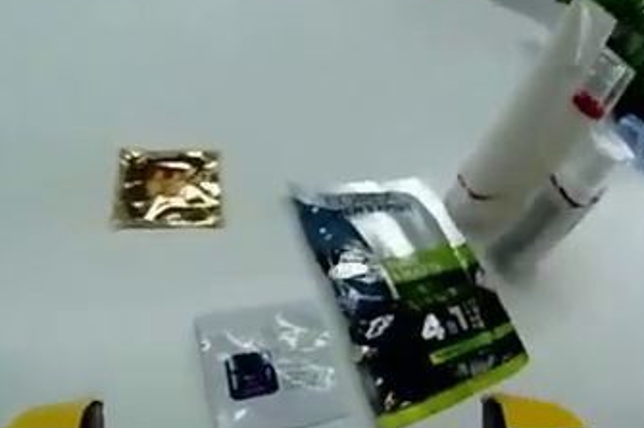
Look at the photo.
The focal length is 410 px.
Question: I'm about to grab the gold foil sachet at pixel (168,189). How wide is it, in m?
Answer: Looks like 0.064 m.

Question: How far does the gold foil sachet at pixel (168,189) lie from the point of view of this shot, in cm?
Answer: It's roughly 23.7 cm from the lens.

